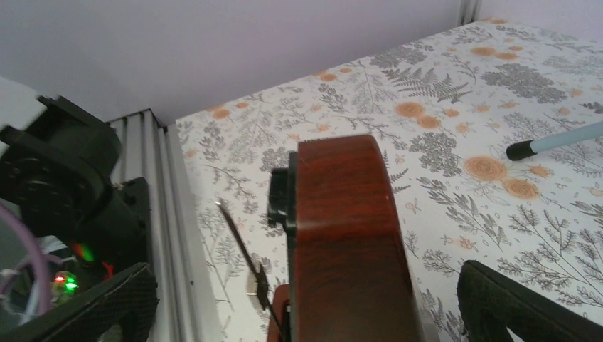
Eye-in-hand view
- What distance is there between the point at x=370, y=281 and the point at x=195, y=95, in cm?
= 56.9
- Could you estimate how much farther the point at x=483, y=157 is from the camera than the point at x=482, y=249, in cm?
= 8.4
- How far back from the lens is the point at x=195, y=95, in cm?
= 57.3
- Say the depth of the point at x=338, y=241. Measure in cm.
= 7.5
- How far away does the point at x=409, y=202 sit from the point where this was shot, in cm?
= 32.2
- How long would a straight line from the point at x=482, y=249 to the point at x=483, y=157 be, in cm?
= 13.1
